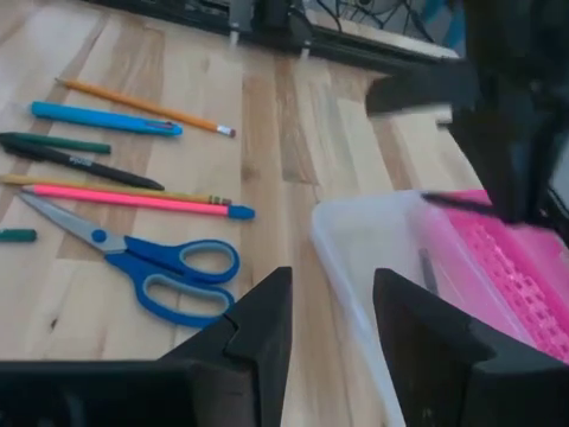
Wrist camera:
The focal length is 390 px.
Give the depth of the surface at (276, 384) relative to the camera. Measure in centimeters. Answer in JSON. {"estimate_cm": 7.8}
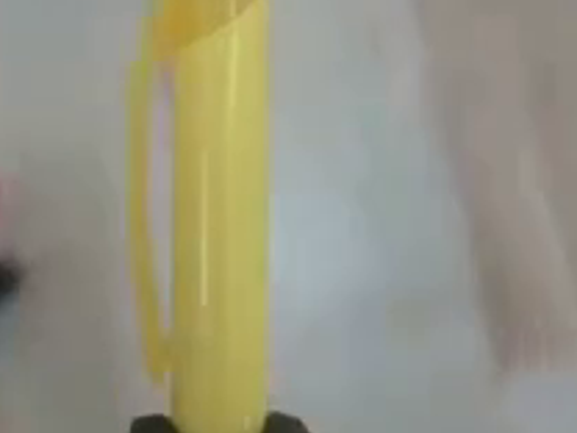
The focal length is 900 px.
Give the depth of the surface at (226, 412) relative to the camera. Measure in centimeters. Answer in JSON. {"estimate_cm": 9.6}
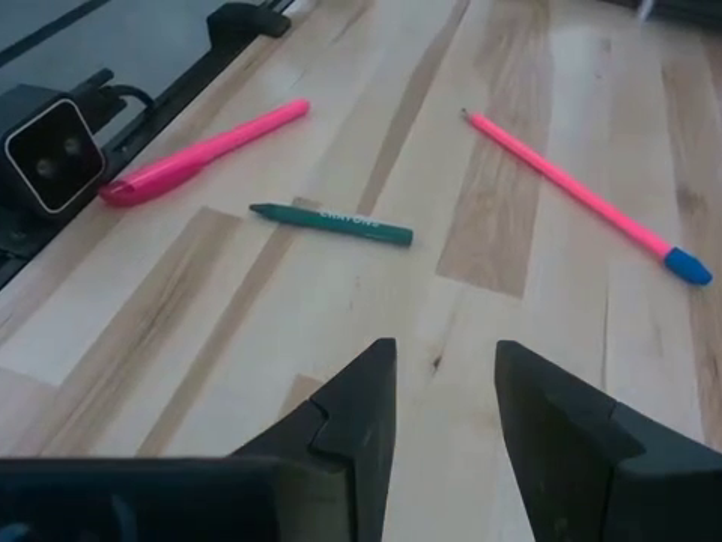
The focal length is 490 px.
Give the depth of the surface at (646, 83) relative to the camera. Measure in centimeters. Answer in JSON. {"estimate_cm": 38.3}
